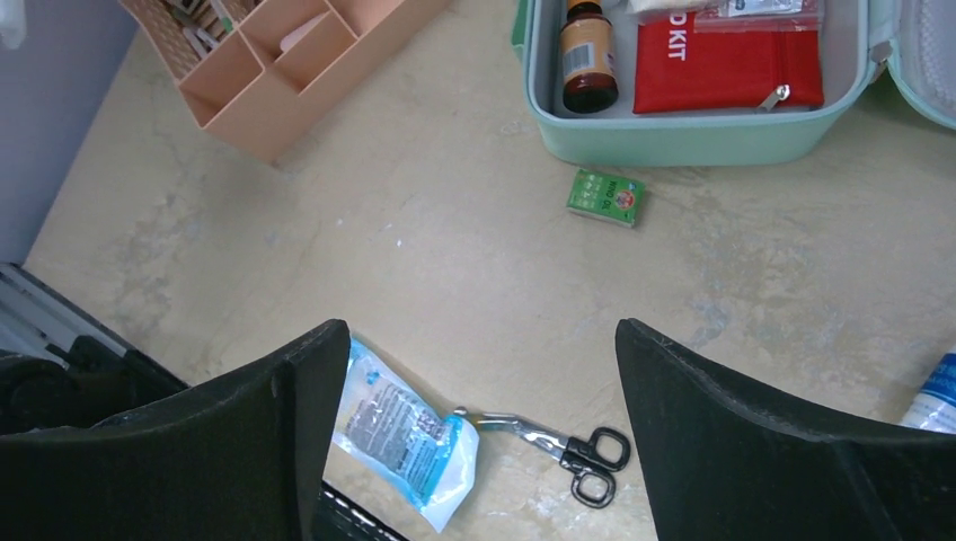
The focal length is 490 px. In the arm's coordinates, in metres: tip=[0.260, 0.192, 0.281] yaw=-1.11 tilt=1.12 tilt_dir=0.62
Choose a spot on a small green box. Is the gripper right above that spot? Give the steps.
Small green box: at (607, 196)
Spot straight below the gripper: (586, 359)
Error right in the picture ≈ 0.025 m
Error up in the picture ≈ 0.129 m
Picture right, in the arm's axes = (cos(yaw), sin(yaw)) = (cos(-1.11), sin(-1.11)) = (0.445, -0.896)
Picture up, in the arm's axes = (-sin(yaw), cos(yaw)) = (0.896, 0.445)
Move = error right * picture right + error up * picture up = 0.025 * (0.445, -0.896) + 0.129 * (0.896, 0.445) = (0.127, 0.035) m
Goal = tip + move = (0.260, 0.192) + (0.127, 0.035) = (0.387, 0.227) m
Distance to move = sqrt(0.127^2 + 0.035^2) = 0.132 m
Lined up (within 0.02 m)? 0.132 >= 0.02, so no
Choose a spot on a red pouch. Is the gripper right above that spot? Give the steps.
Red pouch: at (722, 68)
Spot straight below the gripper: (586, 359)
Error right in the picture ≈ 0.118 m
Error up in the picture ≈ 0.219 m
Picture right, in the arm's axes = (cos(yaw), sin(yaw)) = (cos(-1.11), sin(-1.11)) = (0.445, -0.896)
Picture up, in the arm's axes = (-sin(yaw), cos(yaw)) = (0.896, 0.445)
Move = error right * picture right + error up * picture up = 0.118 * (0.445, -0.896) + 0.219 * (0.896, 0.445) = (0.249, -0.008) m
Goal = tip + move = (0.260, 0.192) + (0.249, -0.008) = (0.509, 0.184) m
Distance to move = sqrt(0.249^2 + (-0.008)^2) = 0.249 m
Lined up (within 0.02 m)? 0.249 >= 0.02, so no
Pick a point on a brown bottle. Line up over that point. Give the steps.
Brown bottle: at (587, 68)
Spot straight below the gripper: (586, 359)
Error right in the picture ≈ 0.019 m
Error up in the picture ≈ 0.224 m
Picture right, in the arm's axes = (cos(yaw), sin(yaw)) = (cos(-1.11), sin(-1.11)) = (0.445, -0.896)
Picture up, in the arm's axes = (-sin(yaw), cos(yaw)) = (0.896, 0.445)
Move = error right * picture right + error up * picture up = 0.019 * (0.445, -0.896) + 0.224 * (0.896, 0.445) = (0.209, 0.083) m
Goal = tip + move = (0.260, 0.192) + (0.209, 0.083) = (0.469, 0.275) m
Distance to move = sqrt(0.209^2 + 0.083^2) = 0.225 m
Lined up before the move (within 0.02 m)? 0.225 >= 0.02, so no
